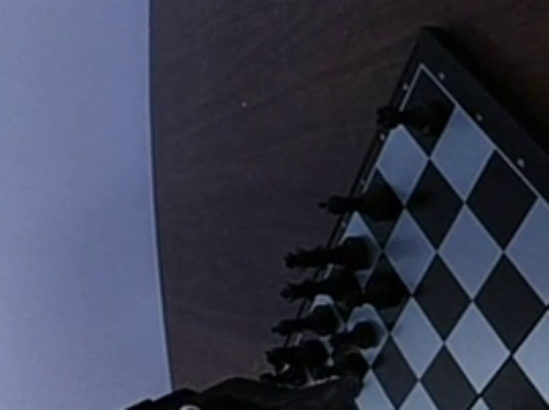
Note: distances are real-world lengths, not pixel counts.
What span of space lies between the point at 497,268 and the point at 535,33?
0.104m

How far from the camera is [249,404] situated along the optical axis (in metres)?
0.164

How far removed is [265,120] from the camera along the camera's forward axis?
519 mm

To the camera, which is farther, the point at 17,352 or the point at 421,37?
the point at 17,352

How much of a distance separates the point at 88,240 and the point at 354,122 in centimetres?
48.2

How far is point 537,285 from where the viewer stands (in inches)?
10.37

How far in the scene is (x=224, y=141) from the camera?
596 millimetres

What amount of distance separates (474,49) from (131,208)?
0.583 m

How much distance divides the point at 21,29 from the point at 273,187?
1.475 ft

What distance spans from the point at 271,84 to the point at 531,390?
0.312 meters

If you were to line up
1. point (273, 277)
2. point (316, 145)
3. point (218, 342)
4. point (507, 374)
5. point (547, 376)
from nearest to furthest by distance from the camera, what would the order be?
point (547, 376) → point (507, 374) → point (316, 145) → point (273, 277) → point (218, 342)

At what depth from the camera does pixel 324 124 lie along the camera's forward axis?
17.28 inches

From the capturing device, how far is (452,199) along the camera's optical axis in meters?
0.307

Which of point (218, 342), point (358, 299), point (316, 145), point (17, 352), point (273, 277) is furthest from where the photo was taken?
point (17, 352)

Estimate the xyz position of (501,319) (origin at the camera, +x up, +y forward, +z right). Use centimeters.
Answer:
(-5.1, 28.4, 9.6)

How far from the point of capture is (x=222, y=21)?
1.945 feet

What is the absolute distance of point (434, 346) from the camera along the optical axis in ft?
1.070

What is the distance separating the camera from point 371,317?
377 millimetres

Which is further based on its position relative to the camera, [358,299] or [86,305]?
[86,305]

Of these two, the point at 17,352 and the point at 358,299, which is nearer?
the point at 358,299

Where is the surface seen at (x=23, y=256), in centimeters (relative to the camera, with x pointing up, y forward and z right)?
(-6.5, 76.7, -29.1)

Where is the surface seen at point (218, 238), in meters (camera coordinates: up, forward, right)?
(-0.030, 0.622, -0.050)

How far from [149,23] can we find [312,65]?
1.355ft
